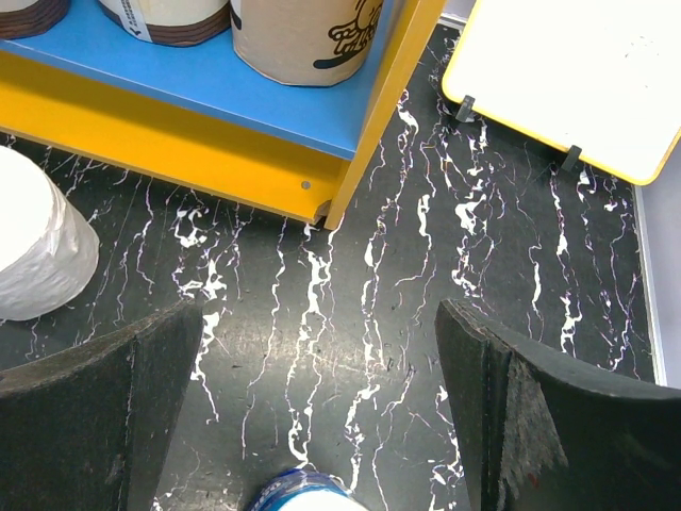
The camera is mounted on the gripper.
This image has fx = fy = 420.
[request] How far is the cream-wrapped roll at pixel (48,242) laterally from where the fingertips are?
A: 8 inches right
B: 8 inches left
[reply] B
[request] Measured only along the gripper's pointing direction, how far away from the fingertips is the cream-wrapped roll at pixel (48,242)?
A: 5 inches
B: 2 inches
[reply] A
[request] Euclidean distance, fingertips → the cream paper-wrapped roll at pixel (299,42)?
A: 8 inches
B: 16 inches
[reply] A
